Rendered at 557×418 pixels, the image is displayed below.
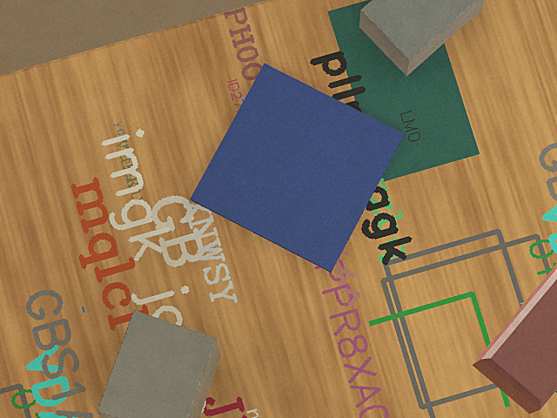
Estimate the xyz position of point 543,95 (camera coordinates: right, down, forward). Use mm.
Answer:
(131, -56, 1104)

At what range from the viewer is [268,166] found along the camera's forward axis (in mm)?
1095

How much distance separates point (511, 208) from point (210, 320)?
0.16 meters

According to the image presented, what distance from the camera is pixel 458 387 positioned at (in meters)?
1.07

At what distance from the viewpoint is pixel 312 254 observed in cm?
108.5

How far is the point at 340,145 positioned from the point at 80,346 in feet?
0.53

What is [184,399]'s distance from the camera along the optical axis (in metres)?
1.01

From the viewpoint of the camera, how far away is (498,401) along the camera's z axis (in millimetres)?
1072

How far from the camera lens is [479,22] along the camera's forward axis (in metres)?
1.11

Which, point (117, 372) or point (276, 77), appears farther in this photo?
point (276, 77)

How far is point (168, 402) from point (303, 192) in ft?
0.46

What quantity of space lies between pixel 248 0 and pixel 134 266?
68.7 centimetres

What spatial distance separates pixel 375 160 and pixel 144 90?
4.74 inches

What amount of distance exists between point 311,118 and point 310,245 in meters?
0.06

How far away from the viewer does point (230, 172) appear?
1.09 meters

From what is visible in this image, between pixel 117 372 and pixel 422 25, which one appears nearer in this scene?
pixel 117 372

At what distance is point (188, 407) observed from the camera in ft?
3.32

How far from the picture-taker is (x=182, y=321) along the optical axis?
3.547 ft

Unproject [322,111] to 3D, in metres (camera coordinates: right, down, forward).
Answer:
(0.022, -0.048, 1.101)

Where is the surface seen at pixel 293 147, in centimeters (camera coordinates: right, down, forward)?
(0.7, -3.0, 109.7)
